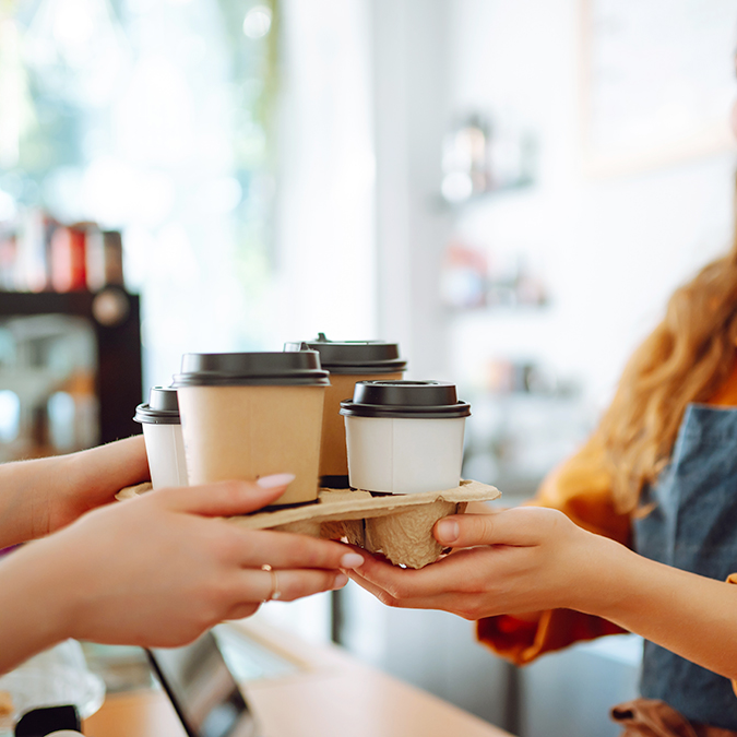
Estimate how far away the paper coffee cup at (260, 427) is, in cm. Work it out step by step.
Edge pixels: (173, 384), (328, 384)
Physical size ≈ 11.0 cm
Size in the image = 328 − 173 = 155 px
Focal length ≈ 840 px
Distance from the camera = focal length × physical size / size in the image = 840 × 11.0 / 155 = 59.6 cm
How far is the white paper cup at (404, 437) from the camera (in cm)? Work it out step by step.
Edge pixels: (339, 412), (469, 412)
Physical size ≈ 10.0 cm
Size in the image = 469 − 339 = 130 px
Distance from the camera = focal length × physical size / size in the image = 840 × 10.0 / 130 = 64.6 cm
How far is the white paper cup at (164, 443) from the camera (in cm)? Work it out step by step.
Edge pixels: (152, 387), (165, 487)
Physical size ≈ 8.1 cm
Size in the image = √((165 − 152)² + (487 − 387)²) = 101 px
Distance from the camera = focal length × physical size / size in the image = 840 × 8.1 / 101 = 67.4 cm
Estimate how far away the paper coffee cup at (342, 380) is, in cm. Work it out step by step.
Edge pixels: (344, 340), (344, 487)
Physical size ≈ 12.7 cm
Size in the image = 487 − 340 = 147 px
Distance from the camera = focal length × physical size / size in the image = 840 × 12.7 / 147 = 72.6 cm
